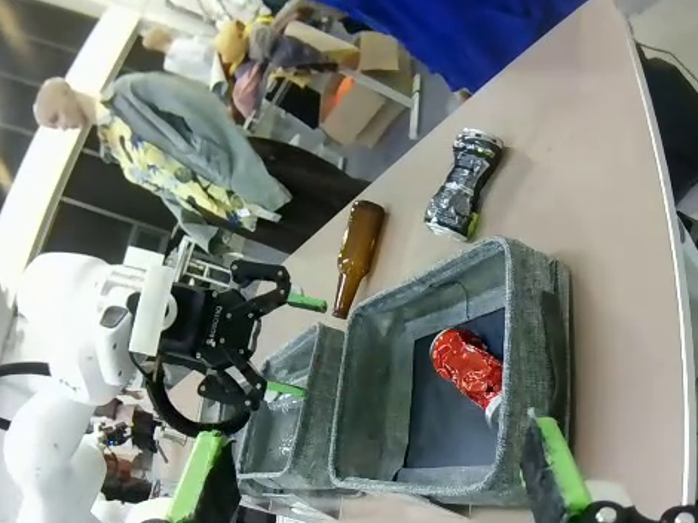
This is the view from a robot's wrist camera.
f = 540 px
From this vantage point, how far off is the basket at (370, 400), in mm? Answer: around 644 millimeters
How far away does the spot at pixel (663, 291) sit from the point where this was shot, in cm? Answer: around 37.1 centimeters
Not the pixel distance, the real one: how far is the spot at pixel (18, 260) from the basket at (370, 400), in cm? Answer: around 561.9 centimeters
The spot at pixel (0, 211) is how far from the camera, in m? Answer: around 4.987 meters
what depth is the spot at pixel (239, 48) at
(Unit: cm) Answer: around 279.1 centimeters
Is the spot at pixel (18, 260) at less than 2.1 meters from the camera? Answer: no
